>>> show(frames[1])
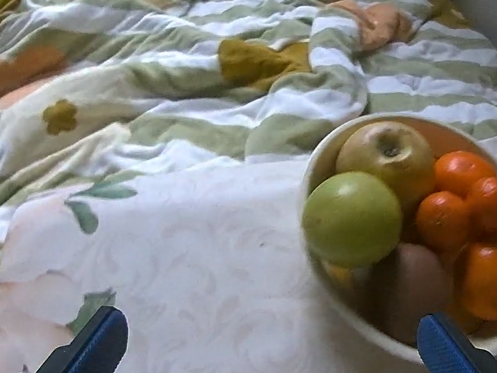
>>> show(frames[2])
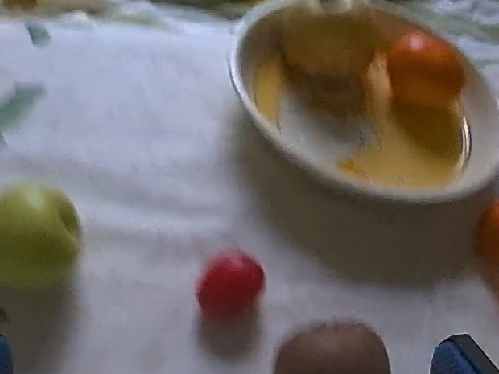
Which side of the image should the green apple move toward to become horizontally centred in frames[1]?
left
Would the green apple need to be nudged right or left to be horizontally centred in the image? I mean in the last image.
right
